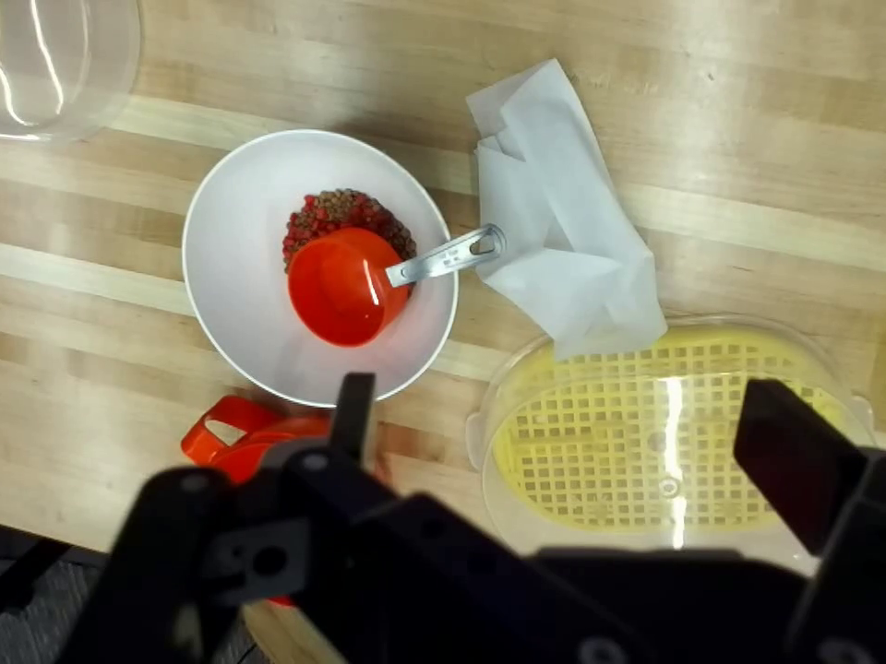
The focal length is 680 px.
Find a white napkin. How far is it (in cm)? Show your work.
Pixel: (574, 268)
Endpoints: (482, 89), (607, 353)
Size in the image = sqrt((607 - 482)^2 + (353 - 89)^2) = 292 px
Actual size ≈ 18.5 cm
Depth = focal length * actual size / size in the image = 680 * 18.5 / 292 = 43.1 cm
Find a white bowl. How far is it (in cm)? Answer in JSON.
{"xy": [292, 164], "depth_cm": 42.5}
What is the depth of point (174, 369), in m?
0.541
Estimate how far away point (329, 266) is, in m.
0.462
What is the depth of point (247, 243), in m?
0.455
